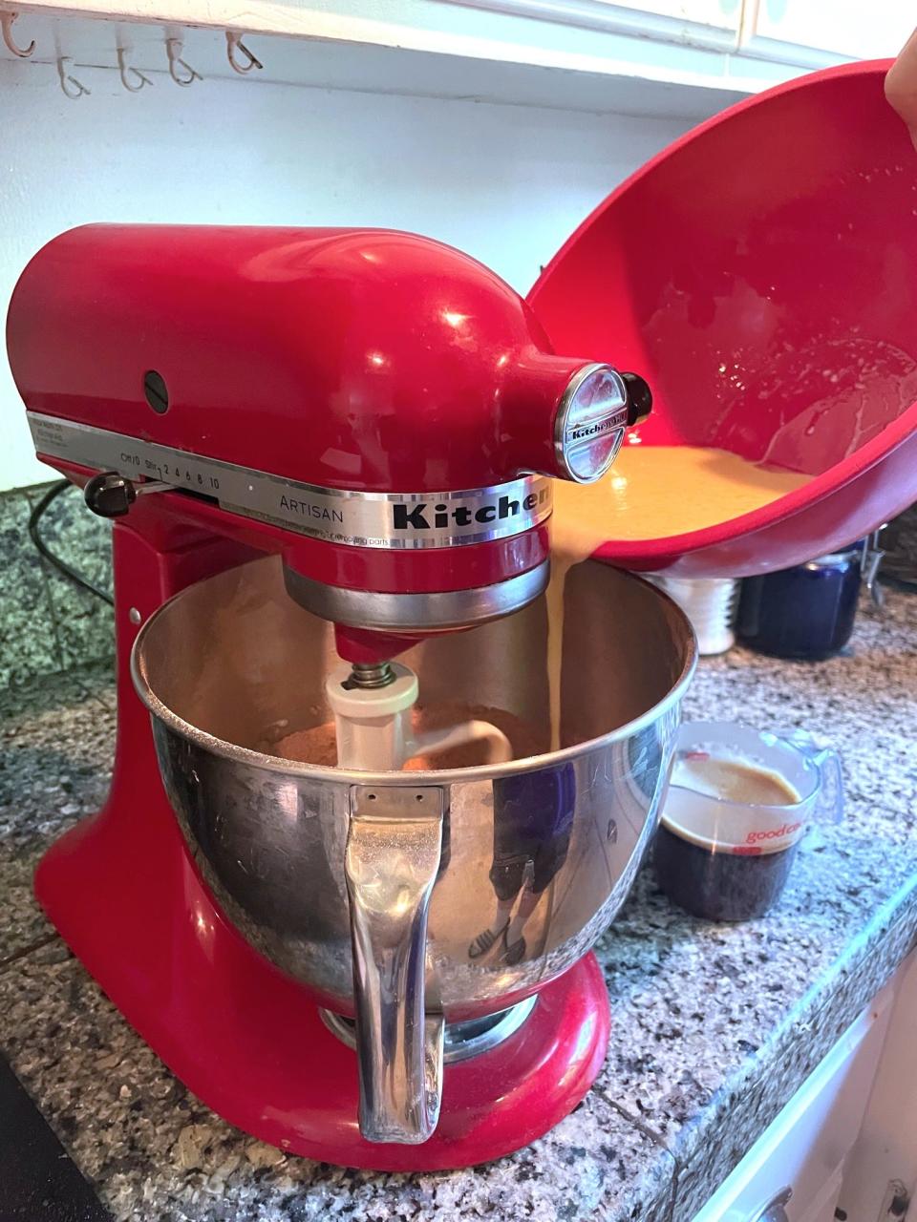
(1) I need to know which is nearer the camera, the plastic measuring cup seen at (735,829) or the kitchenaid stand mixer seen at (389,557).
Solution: The kitchenaid stand mixer is nearer the lens.
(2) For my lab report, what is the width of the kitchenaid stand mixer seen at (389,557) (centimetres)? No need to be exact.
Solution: Close to 21 centimetres.
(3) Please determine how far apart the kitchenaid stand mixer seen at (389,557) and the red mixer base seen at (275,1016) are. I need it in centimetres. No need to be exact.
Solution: Roughly 23 centimetres.
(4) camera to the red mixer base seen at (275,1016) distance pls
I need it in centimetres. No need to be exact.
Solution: Roughly 61 centimetres.
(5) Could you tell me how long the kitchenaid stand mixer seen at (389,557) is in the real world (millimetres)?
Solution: 358 millimetres, roughly.
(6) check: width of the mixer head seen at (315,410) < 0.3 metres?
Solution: yes
